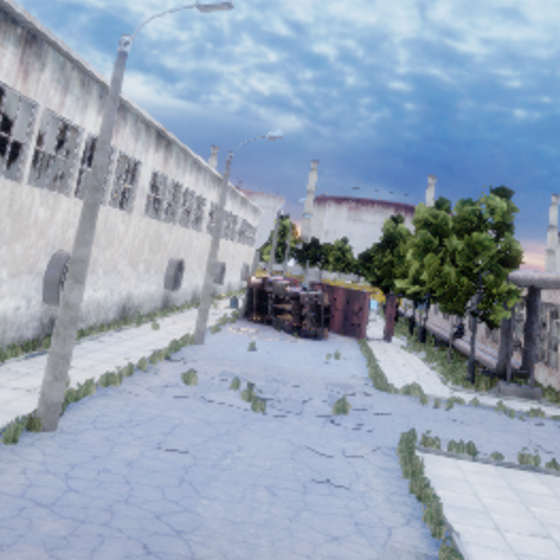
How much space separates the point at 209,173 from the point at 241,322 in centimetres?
1181

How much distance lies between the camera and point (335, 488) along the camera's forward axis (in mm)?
15084

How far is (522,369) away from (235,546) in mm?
23421

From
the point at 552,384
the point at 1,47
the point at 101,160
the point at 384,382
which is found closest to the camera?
the point at 101,160

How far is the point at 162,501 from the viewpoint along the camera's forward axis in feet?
42.2

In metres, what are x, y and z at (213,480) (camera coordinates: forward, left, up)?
(14.39, 1.27, -3.62)

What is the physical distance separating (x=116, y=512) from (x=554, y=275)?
1830 cm

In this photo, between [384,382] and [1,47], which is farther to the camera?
[384,382]

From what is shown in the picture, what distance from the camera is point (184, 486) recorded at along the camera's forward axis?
13.8 meters

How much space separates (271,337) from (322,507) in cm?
2651

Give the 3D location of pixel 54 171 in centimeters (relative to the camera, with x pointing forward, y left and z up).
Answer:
(3715, 1243, 616)

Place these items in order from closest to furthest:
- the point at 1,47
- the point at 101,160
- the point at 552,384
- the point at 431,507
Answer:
1. the point at 431,507
2. the point at 101,160
3. the point at 1,47
4. the point at 552,384

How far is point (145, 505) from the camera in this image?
1255 centimetres

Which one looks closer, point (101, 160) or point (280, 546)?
point (280, 546)

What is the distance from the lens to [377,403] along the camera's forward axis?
25.2 m

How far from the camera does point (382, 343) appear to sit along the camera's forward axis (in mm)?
46689

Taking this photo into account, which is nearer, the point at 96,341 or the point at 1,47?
the point at 1,47

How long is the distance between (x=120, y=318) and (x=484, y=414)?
701 inches

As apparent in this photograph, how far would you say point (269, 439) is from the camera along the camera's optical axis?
18040 mm

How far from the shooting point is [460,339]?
1695 inches

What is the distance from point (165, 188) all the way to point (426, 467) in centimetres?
2559

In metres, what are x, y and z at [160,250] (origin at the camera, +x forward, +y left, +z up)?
(40.45, 6.97, 2.06)

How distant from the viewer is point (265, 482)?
14.8 metres
